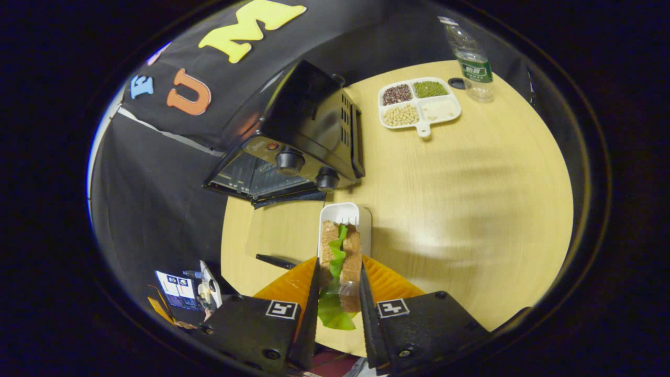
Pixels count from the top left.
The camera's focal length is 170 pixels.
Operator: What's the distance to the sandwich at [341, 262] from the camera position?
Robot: 4.7 inches, roughly.
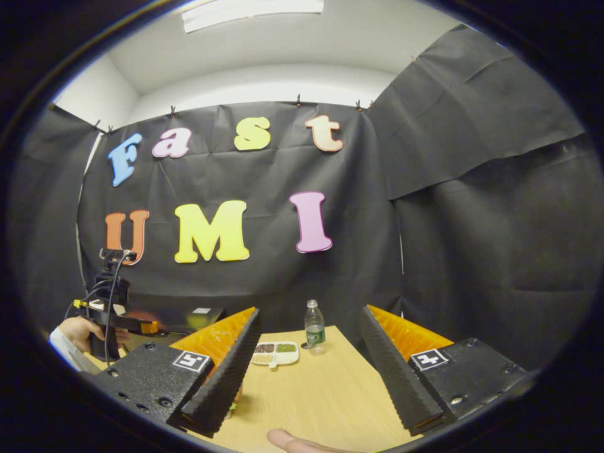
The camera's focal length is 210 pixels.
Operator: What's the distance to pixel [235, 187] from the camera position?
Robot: 35.8 inches, roughly.
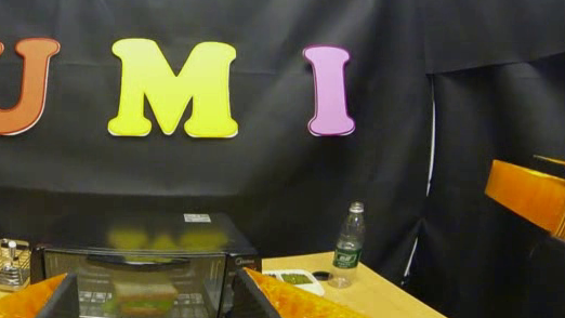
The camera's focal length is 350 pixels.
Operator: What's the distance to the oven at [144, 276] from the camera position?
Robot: 17.6 inches, roughly.
